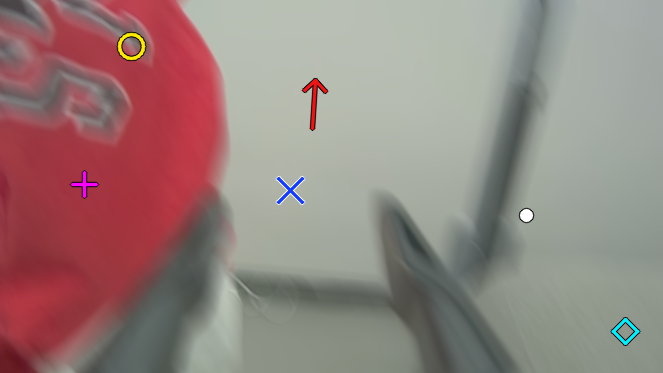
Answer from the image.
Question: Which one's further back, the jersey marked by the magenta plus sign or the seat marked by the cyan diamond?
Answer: the seat

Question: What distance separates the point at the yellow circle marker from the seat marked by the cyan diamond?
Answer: about 40.6 centimetres

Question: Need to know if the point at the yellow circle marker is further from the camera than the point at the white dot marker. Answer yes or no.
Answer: no

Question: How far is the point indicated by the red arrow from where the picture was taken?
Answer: about 62.9 centimetres

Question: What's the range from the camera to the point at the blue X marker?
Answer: about 71.4 centimetres

